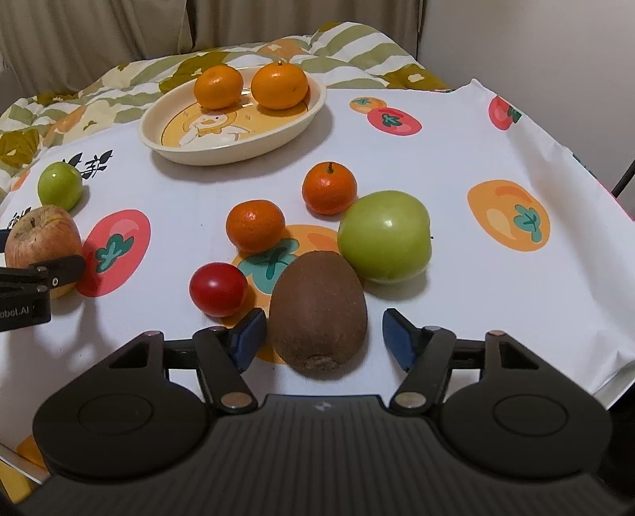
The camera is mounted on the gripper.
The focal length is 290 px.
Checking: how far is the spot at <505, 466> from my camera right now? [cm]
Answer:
roughly 3.2 centimetres
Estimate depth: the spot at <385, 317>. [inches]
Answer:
roughly 5.0 inches
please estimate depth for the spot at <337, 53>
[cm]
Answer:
roughly 90.6 centimetres
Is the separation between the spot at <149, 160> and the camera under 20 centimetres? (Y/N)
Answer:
N
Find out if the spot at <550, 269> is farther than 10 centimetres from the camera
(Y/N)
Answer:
Y
